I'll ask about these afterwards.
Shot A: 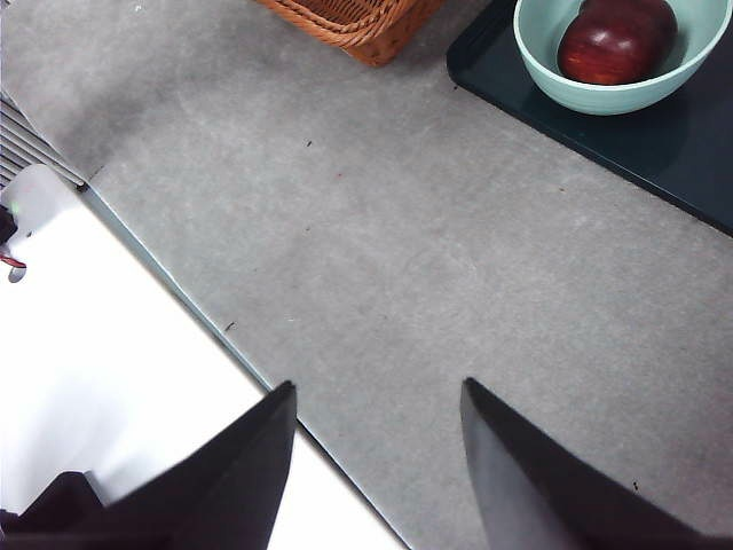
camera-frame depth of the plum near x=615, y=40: 0.308 meters.
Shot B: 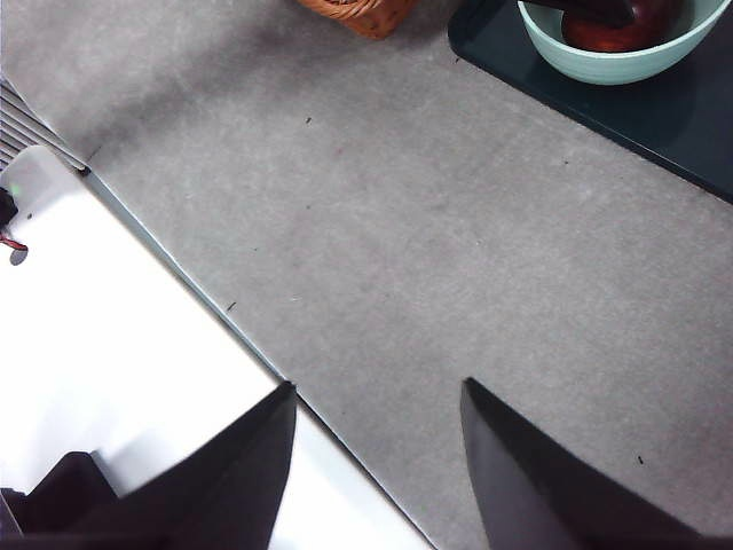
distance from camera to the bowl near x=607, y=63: 0.289 meters.
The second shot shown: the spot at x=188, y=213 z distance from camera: 0.417 meters.
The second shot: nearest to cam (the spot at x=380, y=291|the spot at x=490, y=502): The spot at x=490, y=502.
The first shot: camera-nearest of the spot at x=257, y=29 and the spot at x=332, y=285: The spot at x=332, y=285.
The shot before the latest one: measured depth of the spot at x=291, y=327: 0.363 meters.
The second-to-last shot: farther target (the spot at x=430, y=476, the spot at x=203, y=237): The spot at x=203, y=237.
